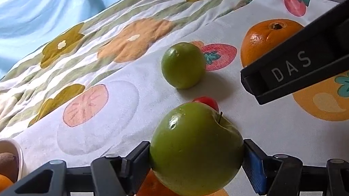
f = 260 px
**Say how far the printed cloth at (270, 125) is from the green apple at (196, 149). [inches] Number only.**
4.9

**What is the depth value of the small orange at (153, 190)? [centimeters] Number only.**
18.0

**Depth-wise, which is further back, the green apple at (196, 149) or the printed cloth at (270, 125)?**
printed cloth

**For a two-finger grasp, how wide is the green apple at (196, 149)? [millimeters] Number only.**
49

